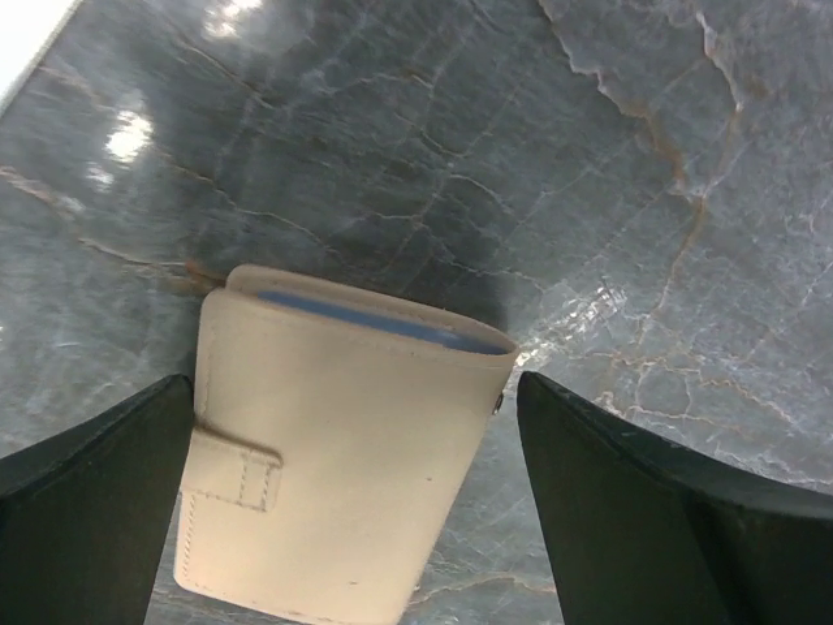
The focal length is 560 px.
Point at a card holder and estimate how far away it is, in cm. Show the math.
Location: (349, 376)
Endpoints: (196, 422), (459, 488)
Size in pixels = √((459 - 196)² + (488 - 422)²) = 271 px
Real size ≈ 7.2 cm
Depth = focal length × real size / size in pixels = 560 × 7.2 / 271 = 14.9 cm
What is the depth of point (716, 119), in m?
0.129
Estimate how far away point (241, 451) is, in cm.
14.7
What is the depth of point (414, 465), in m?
0.146
